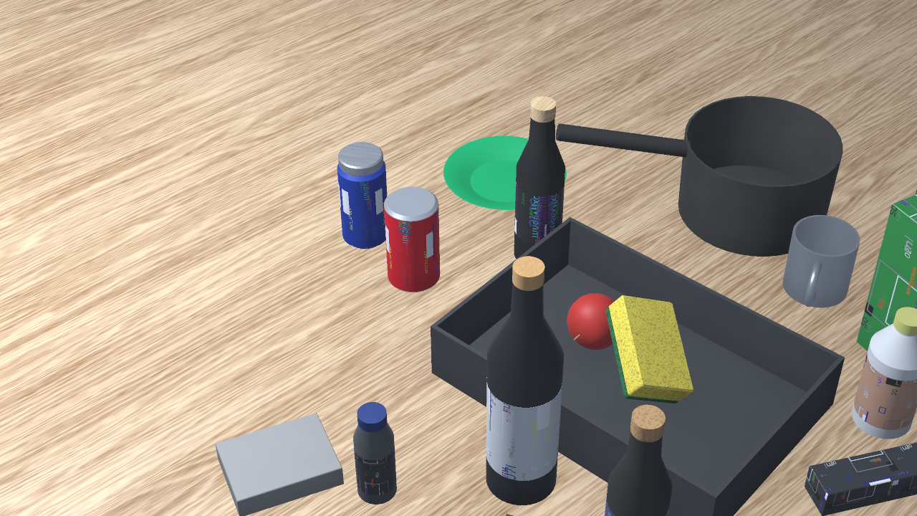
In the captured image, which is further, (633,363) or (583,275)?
(583,275)

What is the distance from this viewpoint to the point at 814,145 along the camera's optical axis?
1.793 meters

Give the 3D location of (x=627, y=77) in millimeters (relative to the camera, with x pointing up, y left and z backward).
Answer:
(274, -257, -2049)

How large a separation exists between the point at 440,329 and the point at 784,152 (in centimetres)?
60.5

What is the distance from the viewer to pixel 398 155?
1901 millimetres

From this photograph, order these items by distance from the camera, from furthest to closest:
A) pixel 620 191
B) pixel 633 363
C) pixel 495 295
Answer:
pixel 620 191, pixel 495 295, pixel 633 363

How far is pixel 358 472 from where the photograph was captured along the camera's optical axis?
1405 millimetres

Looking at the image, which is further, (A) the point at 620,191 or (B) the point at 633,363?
(A) the point at 620,191

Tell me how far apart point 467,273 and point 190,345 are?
0.357 m

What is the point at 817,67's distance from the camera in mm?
2066

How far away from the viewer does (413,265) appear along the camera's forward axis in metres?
1.646

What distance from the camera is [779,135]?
1.826 metres

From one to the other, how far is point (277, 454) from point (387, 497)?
12.8 centimetres

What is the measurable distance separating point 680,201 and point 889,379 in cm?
43.6

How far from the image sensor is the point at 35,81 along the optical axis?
2052 millimetres

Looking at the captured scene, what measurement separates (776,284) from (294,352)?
60.6 centimetres

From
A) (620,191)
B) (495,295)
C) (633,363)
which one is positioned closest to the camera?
(633,363)

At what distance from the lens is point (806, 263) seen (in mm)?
1621

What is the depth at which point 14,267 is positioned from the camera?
5.646 ft

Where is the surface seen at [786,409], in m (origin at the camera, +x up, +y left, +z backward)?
(-0.171, -0.371, -1.521)

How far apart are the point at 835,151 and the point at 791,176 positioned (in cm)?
11.7

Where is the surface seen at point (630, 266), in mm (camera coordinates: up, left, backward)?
(-11, -209, -1637)
